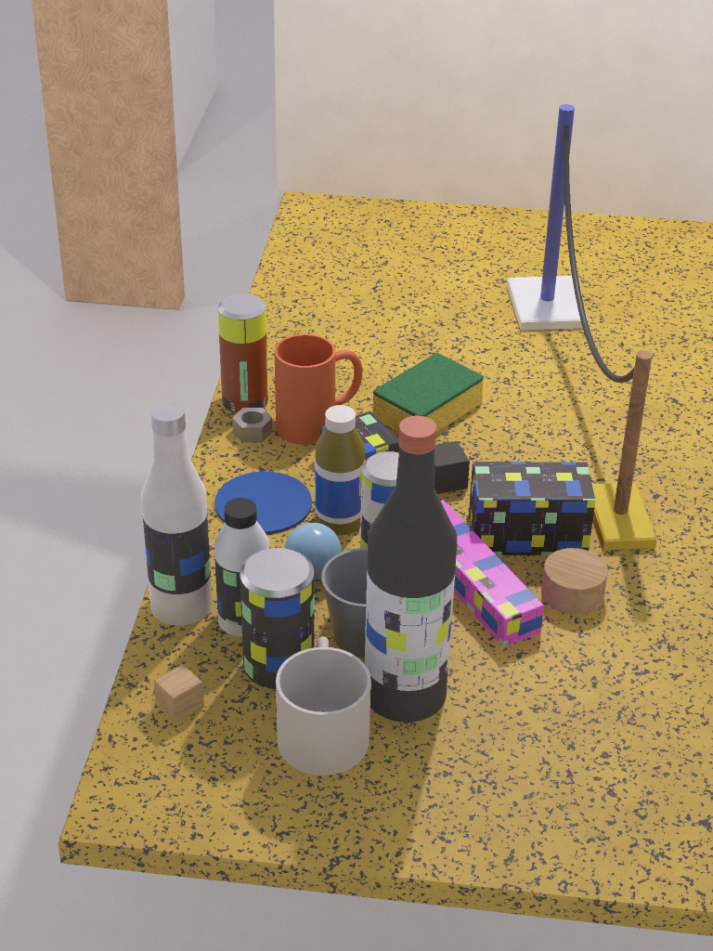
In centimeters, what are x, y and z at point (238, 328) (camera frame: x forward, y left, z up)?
(171.6, 12.9, 16.1)

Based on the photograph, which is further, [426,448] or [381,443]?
[381,443]

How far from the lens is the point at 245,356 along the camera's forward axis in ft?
5.702

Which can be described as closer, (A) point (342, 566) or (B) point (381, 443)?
(A) point (342, 566)

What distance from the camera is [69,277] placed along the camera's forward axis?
11.404 feet

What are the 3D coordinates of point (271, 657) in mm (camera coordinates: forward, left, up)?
(1415, 77, -164)

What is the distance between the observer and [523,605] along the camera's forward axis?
1.489 metres

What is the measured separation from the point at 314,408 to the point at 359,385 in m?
0.076

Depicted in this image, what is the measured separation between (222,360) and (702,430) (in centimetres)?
54.9

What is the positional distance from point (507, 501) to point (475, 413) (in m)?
0.261

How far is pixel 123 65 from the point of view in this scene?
315.5cm

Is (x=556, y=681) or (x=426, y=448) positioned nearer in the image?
(x=426, y=448)

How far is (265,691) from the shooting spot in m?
1.443

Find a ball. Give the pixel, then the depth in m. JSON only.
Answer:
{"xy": [315, 544], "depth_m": 1.531}

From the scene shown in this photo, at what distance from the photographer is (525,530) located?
5.189 feet

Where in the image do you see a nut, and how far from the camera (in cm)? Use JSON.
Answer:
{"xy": [252, 424], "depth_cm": 174.1}

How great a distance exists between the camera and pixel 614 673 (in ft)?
4.818

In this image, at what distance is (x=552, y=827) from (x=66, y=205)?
7.741ft

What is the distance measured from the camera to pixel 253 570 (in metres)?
1.392
